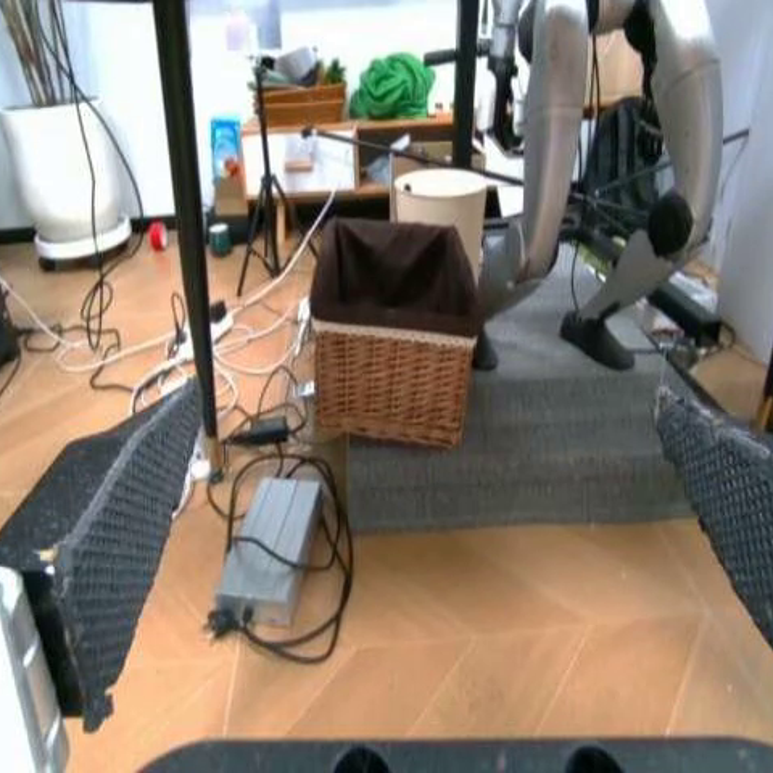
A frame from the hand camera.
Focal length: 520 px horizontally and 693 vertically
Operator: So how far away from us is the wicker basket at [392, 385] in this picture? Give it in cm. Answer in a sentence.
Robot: From the lens, the wicker basket at [392, 385] is about 98.2 centimeters away.
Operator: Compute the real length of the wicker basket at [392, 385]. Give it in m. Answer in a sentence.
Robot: At its longest, the wicker basket at [392, 385] measures roughly 0.286 meters.
